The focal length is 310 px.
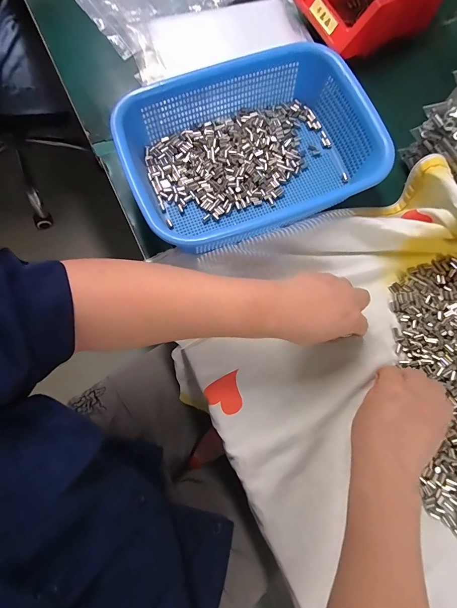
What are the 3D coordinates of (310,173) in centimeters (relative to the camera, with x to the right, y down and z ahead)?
(10.9, -17.5, 42.0)

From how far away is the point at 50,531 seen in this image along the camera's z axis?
0.199 metres

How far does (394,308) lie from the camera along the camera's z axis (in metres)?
0.385

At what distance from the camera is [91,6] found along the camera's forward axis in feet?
1.593

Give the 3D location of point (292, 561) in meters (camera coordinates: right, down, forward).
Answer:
(0.065, 0.262, 0.319)

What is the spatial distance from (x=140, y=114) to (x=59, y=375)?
15.61 inches

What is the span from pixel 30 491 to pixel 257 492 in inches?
8.78

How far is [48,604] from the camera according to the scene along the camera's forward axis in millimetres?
184

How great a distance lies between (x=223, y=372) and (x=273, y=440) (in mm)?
91

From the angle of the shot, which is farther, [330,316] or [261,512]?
[261,512]

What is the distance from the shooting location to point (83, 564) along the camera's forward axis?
0.711 ft

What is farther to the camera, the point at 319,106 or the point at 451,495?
the point at 319,106

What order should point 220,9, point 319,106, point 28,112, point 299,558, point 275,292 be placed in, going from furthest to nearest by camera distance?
point 28,112, point 220,9, point 319,106, point 299,558, point 275,292

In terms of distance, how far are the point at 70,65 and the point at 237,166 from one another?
0.385 metres

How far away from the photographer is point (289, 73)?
15.80 inches

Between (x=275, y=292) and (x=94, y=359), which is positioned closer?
(x=275, y=292)

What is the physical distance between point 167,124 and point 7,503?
412 millimetres

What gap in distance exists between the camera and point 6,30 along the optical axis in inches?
27.91

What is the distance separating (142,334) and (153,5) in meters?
0.538

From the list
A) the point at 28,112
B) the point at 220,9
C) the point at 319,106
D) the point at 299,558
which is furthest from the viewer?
the point at 28,112

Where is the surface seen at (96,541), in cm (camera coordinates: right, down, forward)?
(-9.9, 17.8, 23.5)

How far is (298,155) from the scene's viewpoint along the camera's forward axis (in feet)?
1.385

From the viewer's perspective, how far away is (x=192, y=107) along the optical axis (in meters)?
0.395
